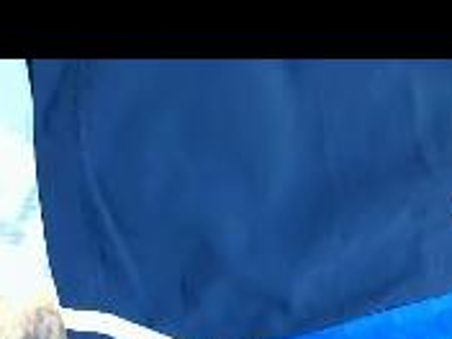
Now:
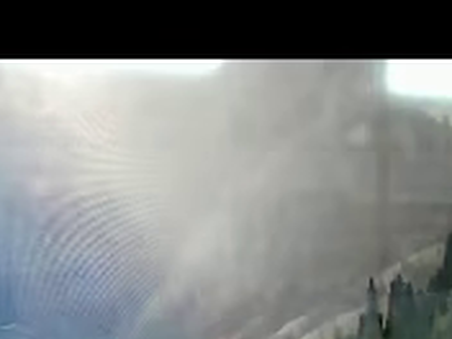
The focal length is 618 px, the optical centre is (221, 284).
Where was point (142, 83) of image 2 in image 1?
out of view
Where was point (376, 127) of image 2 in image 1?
out of view
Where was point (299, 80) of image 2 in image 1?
out of view
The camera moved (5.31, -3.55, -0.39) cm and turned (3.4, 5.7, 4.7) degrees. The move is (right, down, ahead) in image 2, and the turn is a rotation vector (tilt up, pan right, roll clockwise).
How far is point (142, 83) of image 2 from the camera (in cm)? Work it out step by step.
Same point in image 1: out of view, so can't triangulate
Depth by eye ~ 33.3 cm
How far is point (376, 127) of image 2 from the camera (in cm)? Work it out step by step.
Same point in image 1: out of view, so can't triangulate
Depth by eye ~ 41.3 cm
